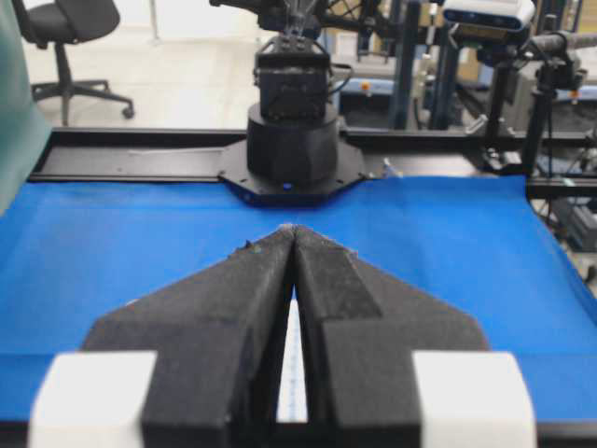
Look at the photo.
Find the office chair and give the pixel. Not visible? Then just say "n/a". (70, 37)
camera distance: the point at (464, 286) less than the point at (185, 80)? True or false? true
